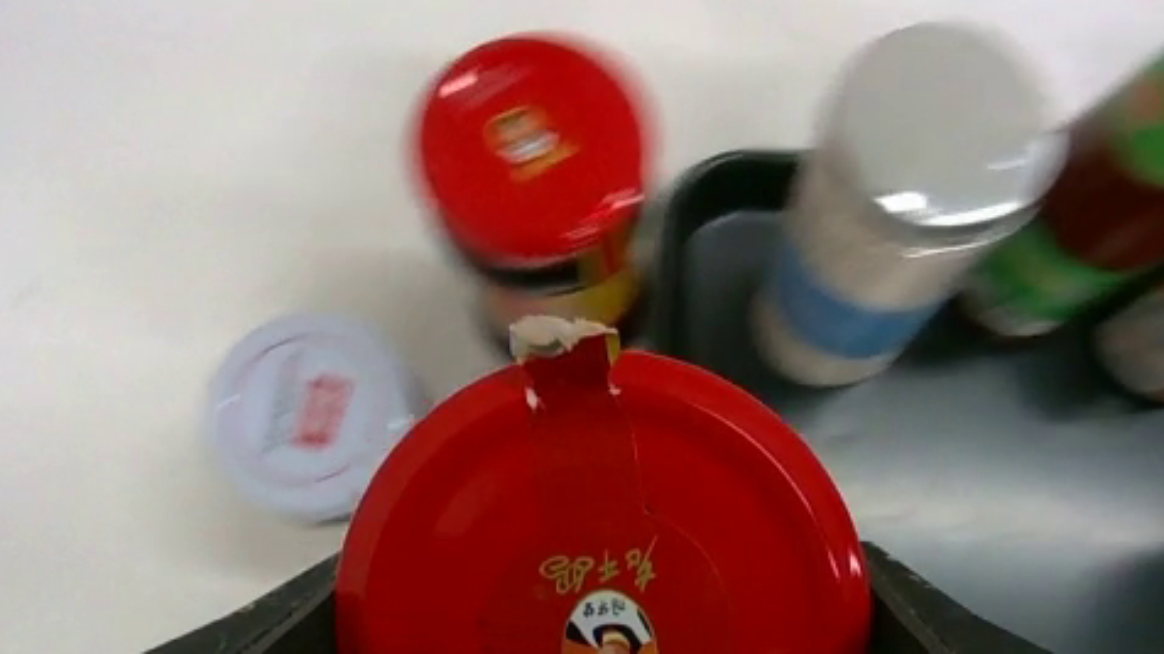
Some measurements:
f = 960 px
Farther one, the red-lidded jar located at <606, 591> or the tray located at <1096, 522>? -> The tray.
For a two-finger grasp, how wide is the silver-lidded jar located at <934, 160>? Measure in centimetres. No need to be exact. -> 5 cm.
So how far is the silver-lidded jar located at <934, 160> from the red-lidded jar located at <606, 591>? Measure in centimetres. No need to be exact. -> 17 cm.
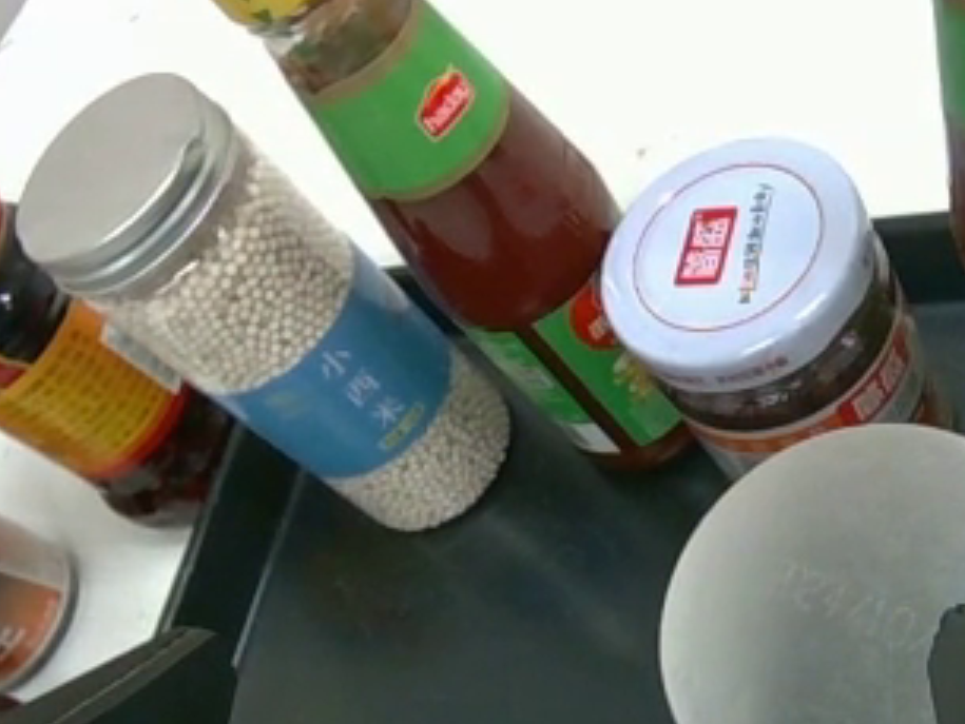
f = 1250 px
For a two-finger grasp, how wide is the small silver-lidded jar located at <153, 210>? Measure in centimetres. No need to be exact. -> 5 cm.
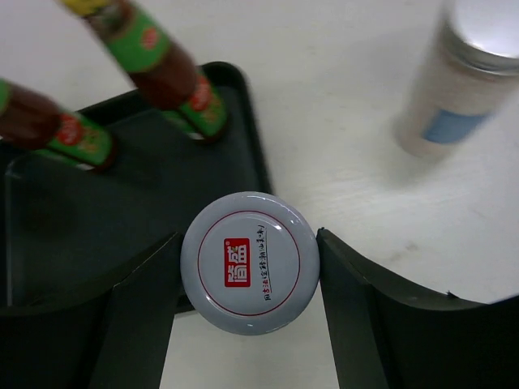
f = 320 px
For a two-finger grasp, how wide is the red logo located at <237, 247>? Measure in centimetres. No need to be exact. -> 1 cm.
